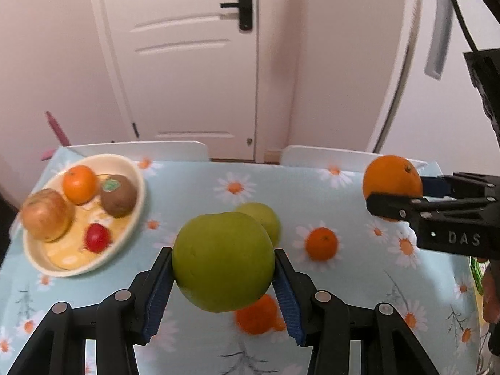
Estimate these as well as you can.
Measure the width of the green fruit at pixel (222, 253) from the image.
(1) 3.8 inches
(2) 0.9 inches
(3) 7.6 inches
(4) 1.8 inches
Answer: (4)
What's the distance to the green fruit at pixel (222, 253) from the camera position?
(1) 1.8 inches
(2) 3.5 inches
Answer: (2)
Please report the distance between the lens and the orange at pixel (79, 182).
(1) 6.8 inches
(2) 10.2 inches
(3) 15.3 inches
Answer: (2)
